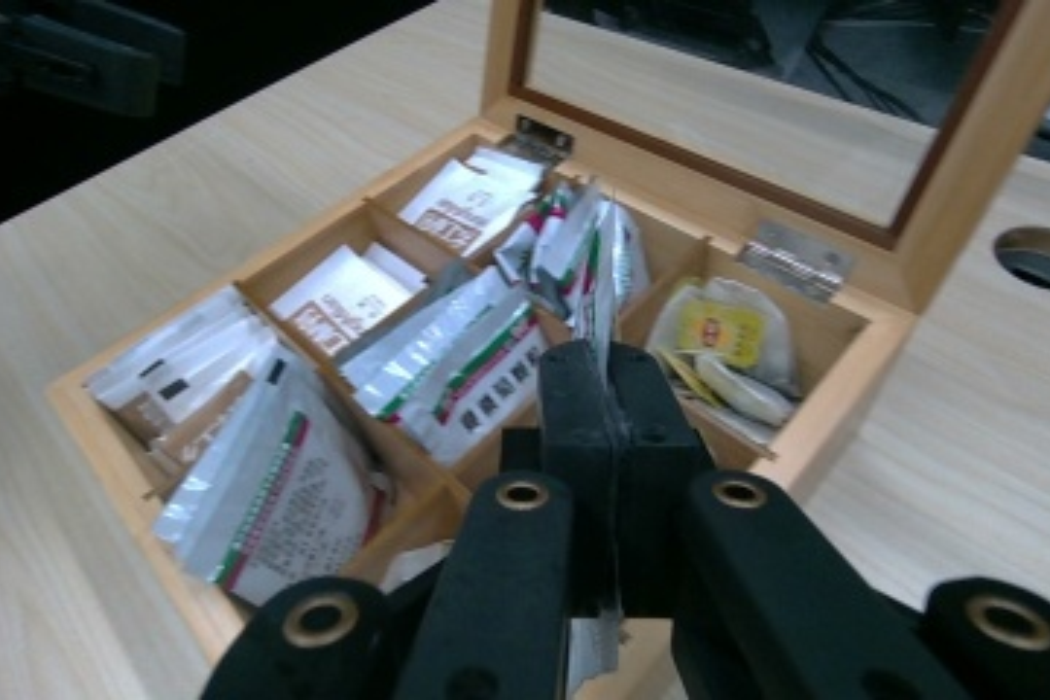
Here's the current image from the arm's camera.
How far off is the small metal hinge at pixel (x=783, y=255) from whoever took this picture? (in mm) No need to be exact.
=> 243 mm
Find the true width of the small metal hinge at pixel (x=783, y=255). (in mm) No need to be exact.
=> 20 mm
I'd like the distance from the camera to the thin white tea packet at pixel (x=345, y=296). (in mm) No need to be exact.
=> 284 mm
